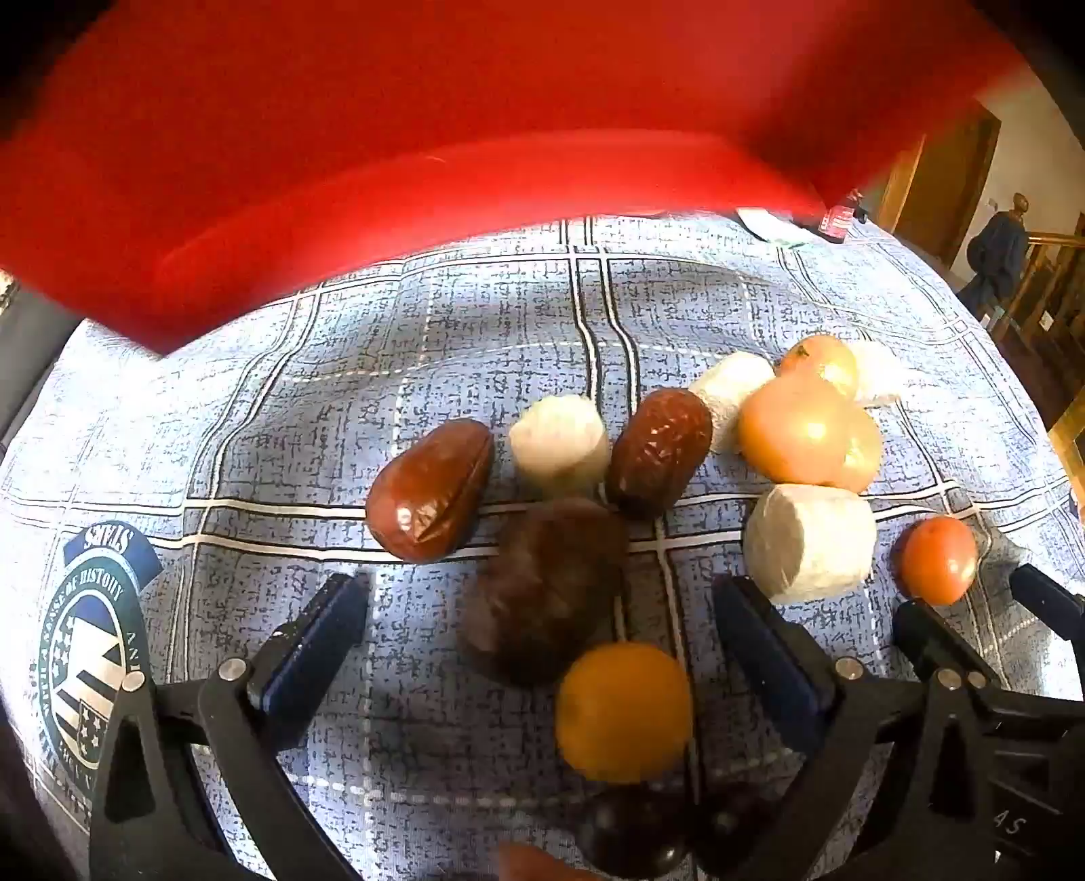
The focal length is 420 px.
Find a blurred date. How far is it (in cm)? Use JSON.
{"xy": [543, 590], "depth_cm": 8.8}
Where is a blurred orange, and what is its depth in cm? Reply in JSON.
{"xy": [622, 712], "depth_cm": 7.0}
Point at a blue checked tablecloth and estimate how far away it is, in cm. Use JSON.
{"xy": [475, 319], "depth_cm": 18.0}
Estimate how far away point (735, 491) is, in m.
0.129
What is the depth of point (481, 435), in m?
0.121
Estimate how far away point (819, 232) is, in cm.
28.5
